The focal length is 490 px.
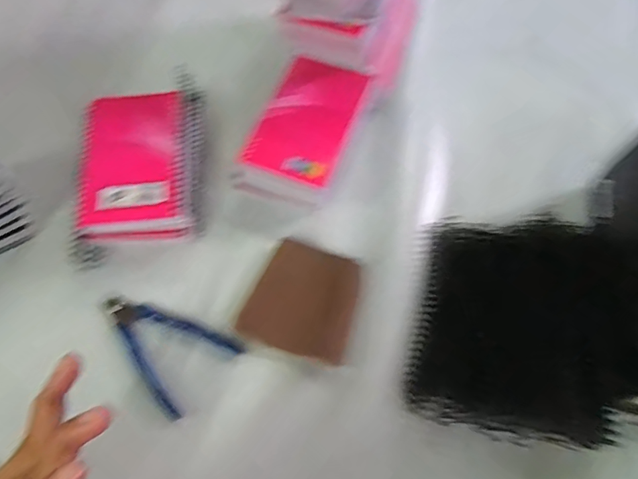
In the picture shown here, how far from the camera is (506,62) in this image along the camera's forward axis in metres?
0.590

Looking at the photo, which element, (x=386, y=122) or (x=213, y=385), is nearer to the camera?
(x=213, y=385)

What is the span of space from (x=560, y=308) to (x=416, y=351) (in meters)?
0.107

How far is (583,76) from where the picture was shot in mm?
582

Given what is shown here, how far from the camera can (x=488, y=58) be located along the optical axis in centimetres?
58.9

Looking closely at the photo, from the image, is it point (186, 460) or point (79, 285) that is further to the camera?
point (79, 285)

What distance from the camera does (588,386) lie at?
0.340 m

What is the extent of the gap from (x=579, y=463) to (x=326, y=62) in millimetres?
378

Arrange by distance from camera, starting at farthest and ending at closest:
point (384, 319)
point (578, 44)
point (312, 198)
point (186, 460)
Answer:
point (578, 44) > point (312, 198) > point (384, 319) > point (186, 460)

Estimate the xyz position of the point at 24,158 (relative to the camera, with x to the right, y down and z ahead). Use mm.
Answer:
(-286, -79, 455)

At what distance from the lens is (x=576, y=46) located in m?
0.592

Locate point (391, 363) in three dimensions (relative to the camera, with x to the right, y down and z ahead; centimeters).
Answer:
(5.5, 9.5, 37.6)

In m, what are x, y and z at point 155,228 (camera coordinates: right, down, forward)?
(-0.131, -0.009, 0.383)

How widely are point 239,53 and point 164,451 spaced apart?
37.3cm

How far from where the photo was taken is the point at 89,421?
214 mm

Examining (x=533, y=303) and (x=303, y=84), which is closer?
(x=533, y=303)

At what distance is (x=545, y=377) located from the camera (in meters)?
0.350

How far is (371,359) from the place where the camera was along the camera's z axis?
0.377 metres

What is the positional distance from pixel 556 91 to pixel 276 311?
17.07 inches

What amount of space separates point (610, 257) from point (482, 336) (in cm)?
10.6

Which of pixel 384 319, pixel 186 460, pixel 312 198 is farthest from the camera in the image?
pixel 312 198

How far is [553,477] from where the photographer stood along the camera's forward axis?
34.7 centimetres

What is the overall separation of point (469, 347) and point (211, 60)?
0.373 meters
